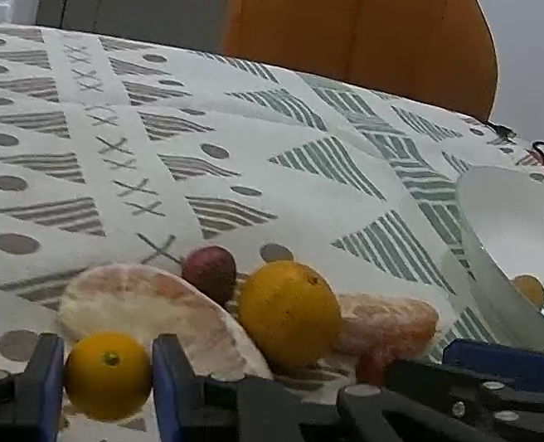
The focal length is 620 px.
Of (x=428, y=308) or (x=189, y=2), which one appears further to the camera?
(x=189, y=2)

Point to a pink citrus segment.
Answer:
[387,323]

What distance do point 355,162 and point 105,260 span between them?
226 millimetres

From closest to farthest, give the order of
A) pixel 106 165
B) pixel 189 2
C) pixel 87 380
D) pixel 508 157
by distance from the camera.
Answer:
1. pixel 87 380
2. pixel 106 165
3. pixel 508 157
4. pixel 189 2

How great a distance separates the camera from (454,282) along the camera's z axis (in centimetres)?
34.8

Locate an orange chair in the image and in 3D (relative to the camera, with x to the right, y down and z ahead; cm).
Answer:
(358,6), at (13.4, -30.0, 84.1)

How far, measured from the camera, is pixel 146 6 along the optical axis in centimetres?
164.0

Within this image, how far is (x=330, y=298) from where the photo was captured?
0.244m

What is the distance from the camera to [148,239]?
27.0 cm

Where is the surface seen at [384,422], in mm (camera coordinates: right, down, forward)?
(19, 31, 92)

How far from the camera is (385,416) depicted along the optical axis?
0.316ft

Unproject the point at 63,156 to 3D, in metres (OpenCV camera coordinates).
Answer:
(-0.109, -0.034, 0.311)

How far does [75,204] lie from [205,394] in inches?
7.44

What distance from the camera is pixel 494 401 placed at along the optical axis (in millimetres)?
176

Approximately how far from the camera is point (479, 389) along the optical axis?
0.184 metres

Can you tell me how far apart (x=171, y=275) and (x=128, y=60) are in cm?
26.6

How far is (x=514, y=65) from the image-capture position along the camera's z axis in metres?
1.246

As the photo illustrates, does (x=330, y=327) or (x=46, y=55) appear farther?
(x=46, y=55)

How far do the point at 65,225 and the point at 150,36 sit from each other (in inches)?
61.25
